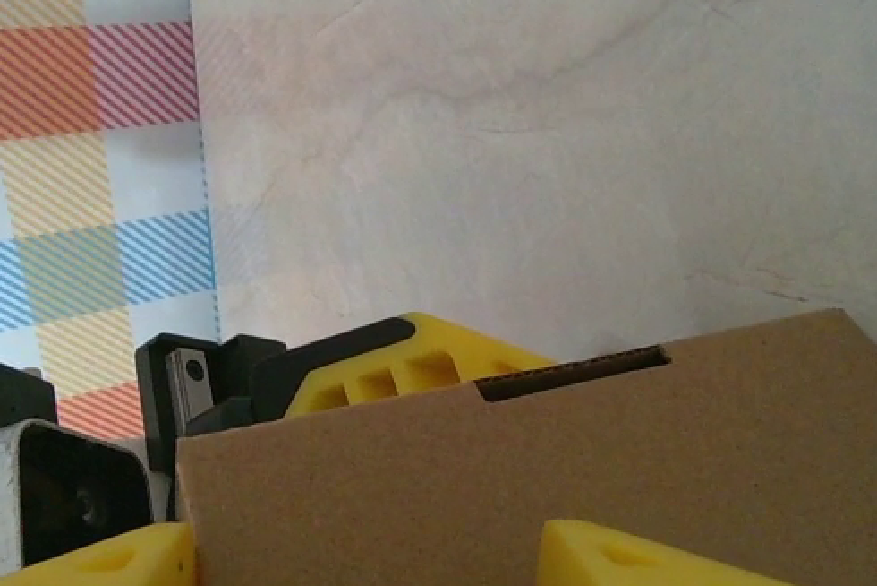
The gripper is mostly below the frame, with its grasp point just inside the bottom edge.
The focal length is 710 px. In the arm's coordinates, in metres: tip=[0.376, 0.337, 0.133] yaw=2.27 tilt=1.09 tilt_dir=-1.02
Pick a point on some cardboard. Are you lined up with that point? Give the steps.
Cardboard: at (371, 533)
Spot straight below the gripper: (397, 547)
Offset right in the image ≈ -0.006 m
Offset up in the image ≈ 0.000 m
Image right, in the arm's axes = (cos(yaw), sin(yaw)) = (cos(2.27), sin(2.27)) = (-0.644, 0.765)
Image up, in the arm's axes = (-sin(yaw), cos(yaw)) = (-0.765, -0.644)
Move = offset right × image right + offset up × image up = -0.006 × (-0.644, 0.765) + 0.000 × (-0.765, -0.644) = (0.004, -0.005) m
Target = tip + move = (0.376, 0.337) + (0.004, -0.005) = (0.380, 0.332) m
Distance to move = √(0.004² + (-0.005)²) = 0.006 m
Lined up (within 0.02 m)? 0.006 < 0.02, so yes
